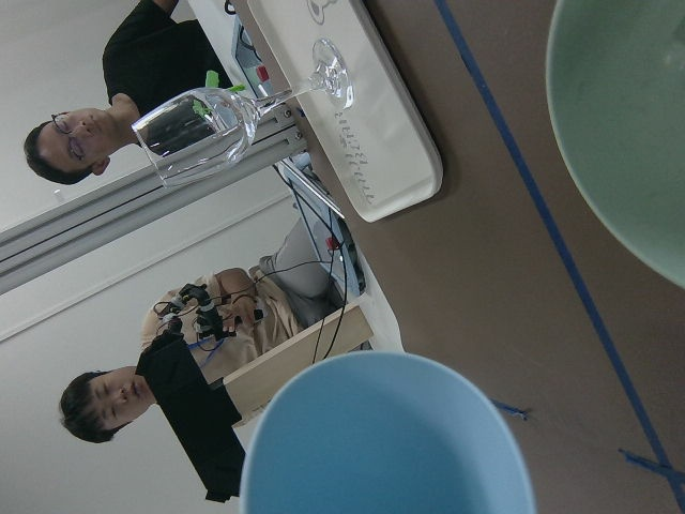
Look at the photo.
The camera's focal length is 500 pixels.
| depth reading for the spot at pixel x=674, y=468 | 331 millimetres. |
| the spot at pixel x=121, y=85 to the spot at pixel x=538, y=393 straight line | 1495 millimetres. |
| deeper of the spot at pixel x=538, y=393 and the spot at pixel x=193, y=60 | The spot at pixel x=193, y=60. |
| the spot at pixel x=50, y=216 depth estimate | 589 millimetres. |
| estimated depth of the spot at pixel x=17, y=345 | 2250 millimetres. |
| lens-to-spot at pixel x=121, y=85 distance | 1499 millimetres. |
| distance camera to the spot at pixel x=592, y=237 | 295 millimetres. |
